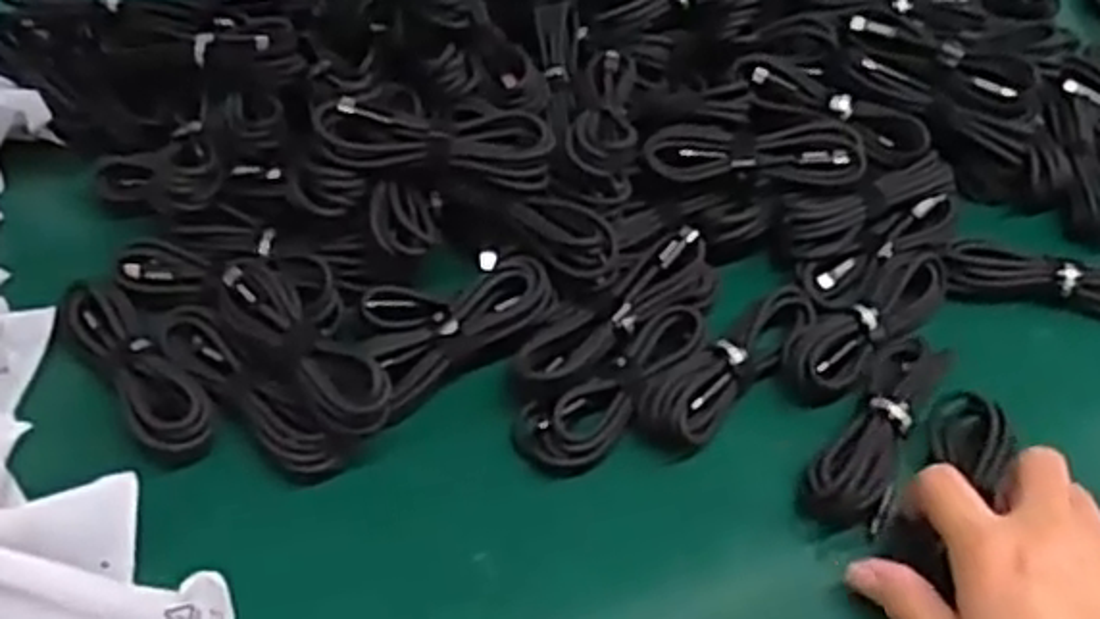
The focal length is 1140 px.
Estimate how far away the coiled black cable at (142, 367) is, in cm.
50.5
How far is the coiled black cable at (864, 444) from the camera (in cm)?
50.7
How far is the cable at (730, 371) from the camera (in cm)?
53.0
